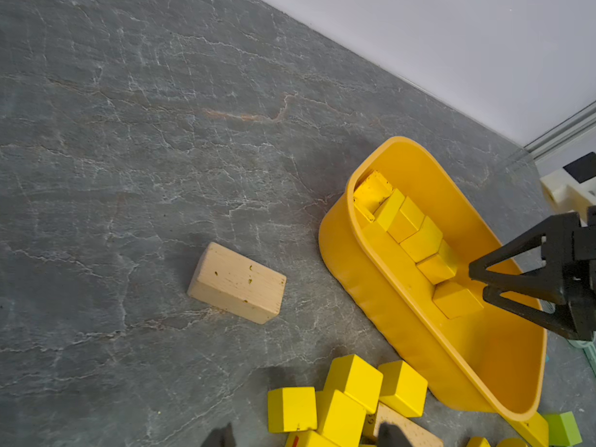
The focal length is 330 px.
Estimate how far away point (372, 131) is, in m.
0.421
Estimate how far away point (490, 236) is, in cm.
33.6
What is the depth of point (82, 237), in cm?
20.9
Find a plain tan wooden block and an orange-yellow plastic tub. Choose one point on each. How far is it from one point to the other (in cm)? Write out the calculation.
Plain tan wooden block: pixel (234, 284), depth ~ 21.7 cm
Orange-yellow plastic tub: pixel (477, 355), depth ~ 35.9 cm
Offset across the image ~ 25.2 cm
Depth offset = 35.9 - 21.7 = 14.2 cm
Distance = sqrt(offset across the image**2 + depth offset**2) = sqrt(25.2**2 + 14.2**2) = 28.9 cm
